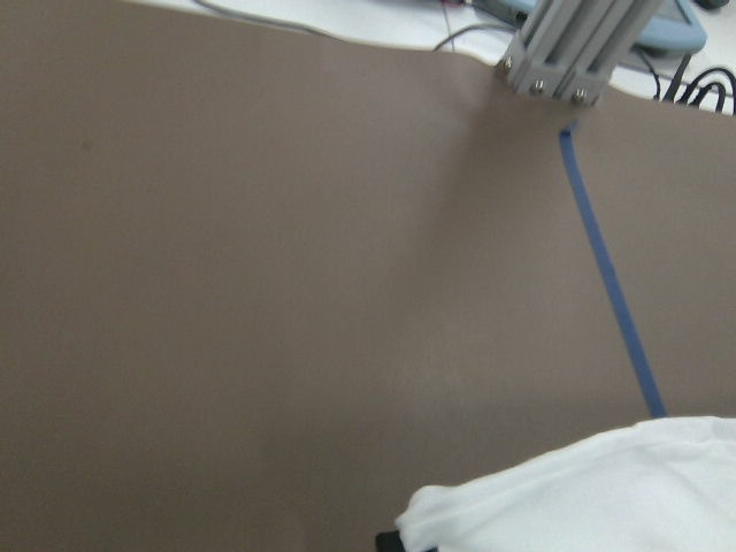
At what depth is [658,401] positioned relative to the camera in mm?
261

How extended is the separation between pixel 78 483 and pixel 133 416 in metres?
0.03

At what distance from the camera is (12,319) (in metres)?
0.20

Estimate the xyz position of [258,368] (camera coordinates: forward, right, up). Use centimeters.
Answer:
(22.0, -4.5, -3.7)

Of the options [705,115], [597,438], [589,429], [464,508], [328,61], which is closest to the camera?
[464,508]

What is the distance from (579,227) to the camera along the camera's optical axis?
1.031 feet

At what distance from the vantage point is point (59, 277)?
0.22 m

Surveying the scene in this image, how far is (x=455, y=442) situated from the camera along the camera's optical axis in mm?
224

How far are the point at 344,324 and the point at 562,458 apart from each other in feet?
0.34

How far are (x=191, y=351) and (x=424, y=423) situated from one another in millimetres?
101

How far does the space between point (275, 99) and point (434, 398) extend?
0.19 meters

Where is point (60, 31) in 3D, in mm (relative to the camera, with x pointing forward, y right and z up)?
(291, -168, 135)

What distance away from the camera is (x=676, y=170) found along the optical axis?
1.214 feet

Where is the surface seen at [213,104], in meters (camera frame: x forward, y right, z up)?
(0.292, -0.085, 0.096)

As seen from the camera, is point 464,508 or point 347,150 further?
point 347,150

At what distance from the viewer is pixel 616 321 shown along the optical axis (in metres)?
0.28

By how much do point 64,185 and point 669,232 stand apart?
1.108 ft

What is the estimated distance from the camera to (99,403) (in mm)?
197

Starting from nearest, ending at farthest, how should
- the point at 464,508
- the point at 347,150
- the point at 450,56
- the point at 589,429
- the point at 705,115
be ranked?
the point at 464,508 < the point at 589,429 < the point at 347,150 < the point at 450,56 < the point at 705,115

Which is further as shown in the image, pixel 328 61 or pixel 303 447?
pixel 328 61

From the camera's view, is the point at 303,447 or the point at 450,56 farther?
the point at 450,56

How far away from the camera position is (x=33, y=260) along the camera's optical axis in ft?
0.72

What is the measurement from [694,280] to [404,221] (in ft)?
0.59
